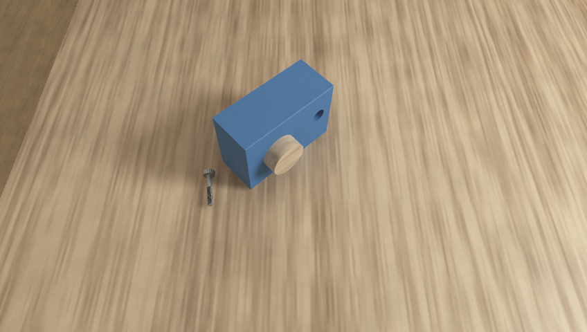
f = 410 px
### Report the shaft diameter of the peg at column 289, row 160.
Approx. 0.030 metres

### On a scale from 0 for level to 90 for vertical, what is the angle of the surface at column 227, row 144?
Approx. 90°

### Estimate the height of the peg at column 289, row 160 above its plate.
Approx. 0.012 metres

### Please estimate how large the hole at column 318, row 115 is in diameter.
Approx. 0.012 metres

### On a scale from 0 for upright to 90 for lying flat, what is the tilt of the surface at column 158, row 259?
Approx. 90°

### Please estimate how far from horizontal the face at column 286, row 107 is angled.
Approx. 0°

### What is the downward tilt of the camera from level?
Approx. 60°

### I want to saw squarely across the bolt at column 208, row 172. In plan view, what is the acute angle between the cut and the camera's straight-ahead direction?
Approx. 82°

